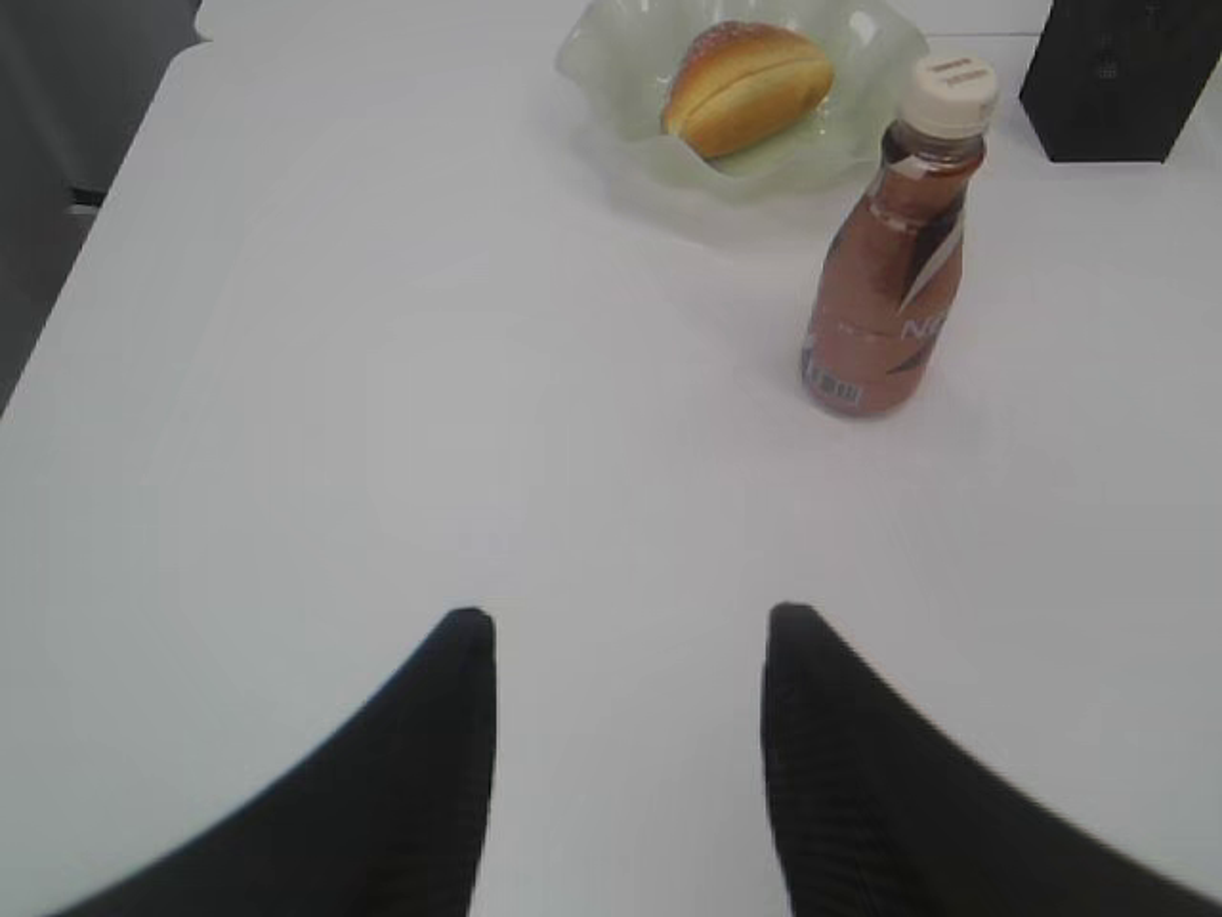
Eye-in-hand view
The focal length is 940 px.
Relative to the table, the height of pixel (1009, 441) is 0.0 cm.
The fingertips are 22.4 cm off the table.
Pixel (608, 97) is 2.7 cm above the table.
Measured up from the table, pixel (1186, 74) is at 5.7 cm.
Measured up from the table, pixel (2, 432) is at 0.0 cm.
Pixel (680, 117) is 2.9 cm above the table.
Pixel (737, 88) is 4.1 cm above the table.
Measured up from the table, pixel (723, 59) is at 5.0 cm.
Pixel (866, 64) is 2.8 cm above the table.
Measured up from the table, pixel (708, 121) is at 2.8 cm.
